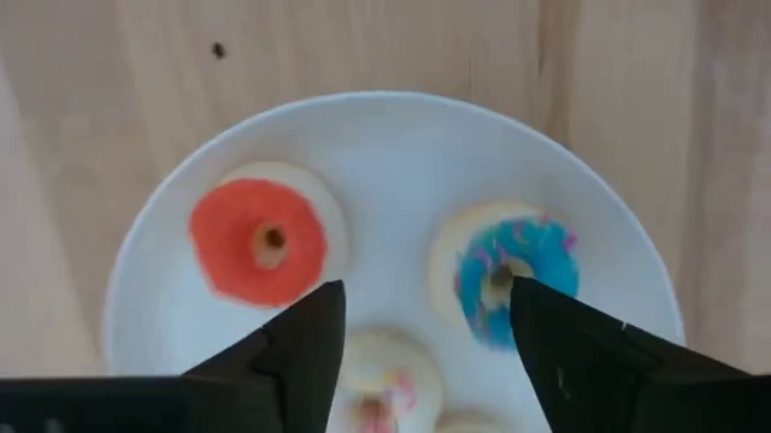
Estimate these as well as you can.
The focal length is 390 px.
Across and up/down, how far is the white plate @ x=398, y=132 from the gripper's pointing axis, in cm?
The gripper should go 0.7cm to the left and 3.8cm up.
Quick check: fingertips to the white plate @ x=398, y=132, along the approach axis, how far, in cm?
Roughly 3.8cm ahead of the tips.
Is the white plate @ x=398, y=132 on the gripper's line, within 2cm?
No
